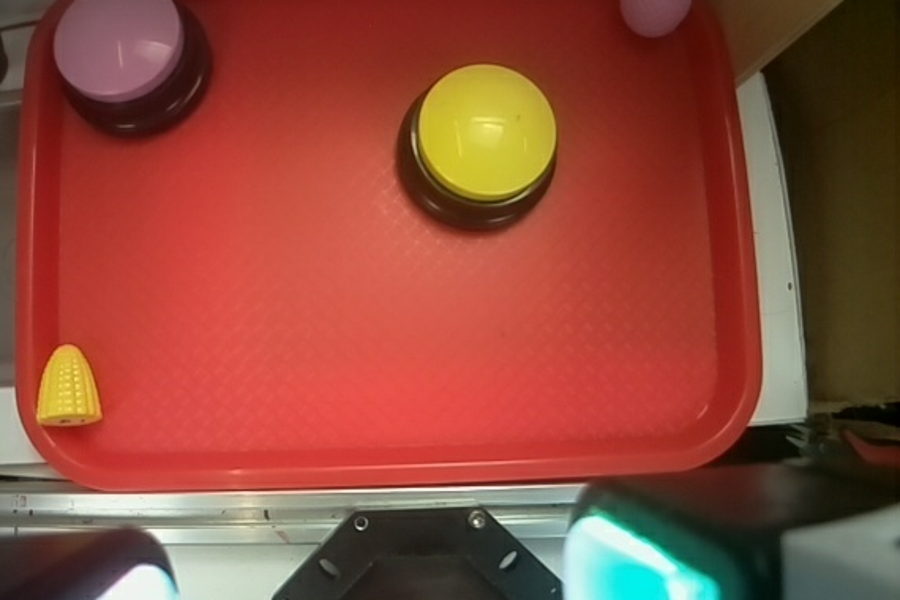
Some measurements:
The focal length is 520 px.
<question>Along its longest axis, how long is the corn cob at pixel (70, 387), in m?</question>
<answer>about 0.049 m</answer>
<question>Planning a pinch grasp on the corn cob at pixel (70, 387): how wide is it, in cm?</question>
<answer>about 3.2 cm</answer>
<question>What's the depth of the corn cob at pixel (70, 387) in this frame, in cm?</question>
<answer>about 29.7 cm</answer>
